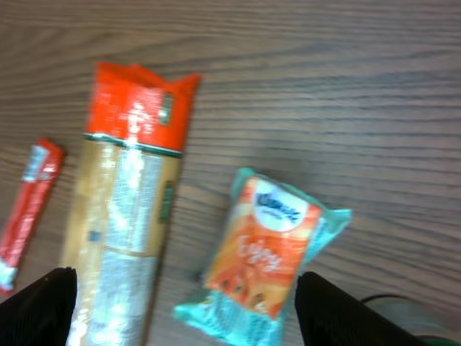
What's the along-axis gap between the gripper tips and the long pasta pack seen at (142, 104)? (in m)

0.157 m forward.

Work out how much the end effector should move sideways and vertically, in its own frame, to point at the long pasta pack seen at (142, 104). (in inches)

1.3 in left; 0.8 in up.

